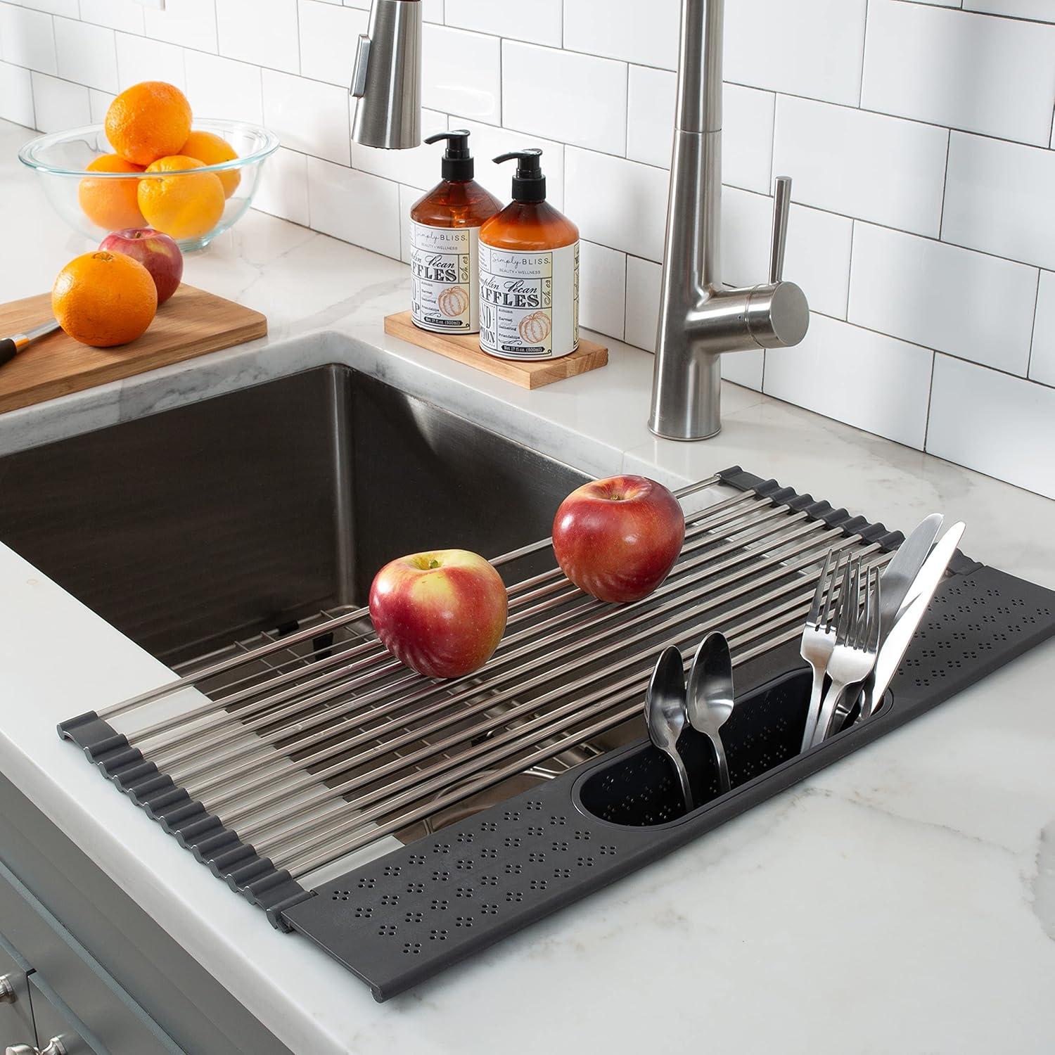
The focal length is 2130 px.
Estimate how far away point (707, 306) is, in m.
1.493
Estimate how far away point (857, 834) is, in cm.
114.9
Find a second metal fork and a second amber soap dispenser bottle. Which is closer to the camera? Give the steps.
Second metal fork: pixel (850, 643), depth ≈ 123.9 cm
Second amber soap dispenser bottle: pixel (529, 272), depth ≈ 161.8 cm
Comparison: 123.9 < 161.8
Closer to the camera: second metal fork
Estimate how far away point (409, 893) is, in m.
1.086
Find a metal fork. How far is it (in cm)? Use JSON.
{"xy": [820, 638], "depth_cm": 124.5}
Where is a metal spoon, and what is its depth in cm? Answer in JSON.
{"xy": [668, 713], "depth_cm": 120.6}
